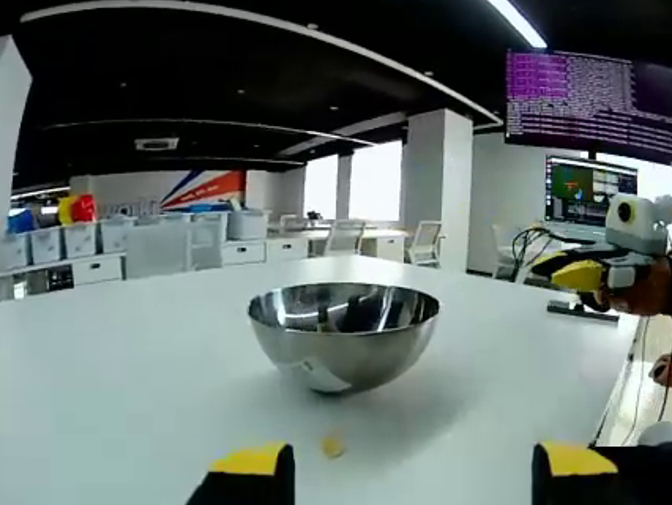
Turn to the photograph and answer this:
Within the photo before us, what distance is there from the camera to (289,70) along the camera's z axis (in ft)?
11.941

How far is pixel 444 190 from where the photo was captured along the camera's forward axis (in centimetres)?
445.8

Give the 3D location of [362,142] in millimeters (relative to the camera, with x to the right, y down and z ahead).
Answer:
(397, -1964, 5761)

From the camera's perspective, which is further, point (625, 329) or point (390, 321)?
point (625, 329)

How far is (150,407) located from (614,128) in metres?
1.254

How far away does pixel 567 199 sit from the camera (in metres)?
0.855

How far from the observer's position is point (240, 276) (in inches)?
39.57

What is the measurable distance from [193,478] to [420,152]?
4991 millimetres

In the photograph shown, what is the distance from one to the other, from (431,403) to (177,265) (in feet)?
4.477

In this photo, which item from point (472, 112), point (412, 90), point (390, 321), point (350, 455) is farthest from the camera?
point (472, 112)

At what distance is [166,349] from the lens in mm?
431

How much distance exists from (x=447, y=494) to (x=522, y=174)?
5154 millimetres

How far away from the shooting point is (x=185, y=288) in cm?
84.3

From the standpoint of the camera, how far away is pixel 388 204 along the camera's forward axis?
5.598 m

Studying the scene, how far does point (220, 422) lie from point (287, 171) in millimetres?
6625

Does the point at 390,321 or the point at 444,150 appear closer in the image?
the point at 390,321

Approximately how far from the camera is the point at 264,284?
0.886 m

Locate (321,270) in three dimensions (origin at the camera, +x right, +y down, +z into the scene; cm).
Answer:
(-5.0, 5.9, 110.5)

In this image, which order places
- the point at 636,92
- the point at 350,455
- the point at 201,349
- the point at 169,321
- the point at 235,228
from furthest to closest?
the point at 235,228 → the point at 636,92 → the point at 169,321 → the point at 201,349 → the point at 350,455

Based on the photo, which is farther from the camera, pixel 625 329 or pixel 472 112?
pixel 472 112

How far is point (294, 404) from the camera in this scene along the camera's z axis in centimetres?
30.0

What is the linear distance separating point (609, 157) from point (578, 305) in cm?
59.5

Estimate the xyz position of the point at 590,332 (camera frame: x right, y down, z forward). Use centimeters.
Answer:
(44.1, 13.4, 44.7)
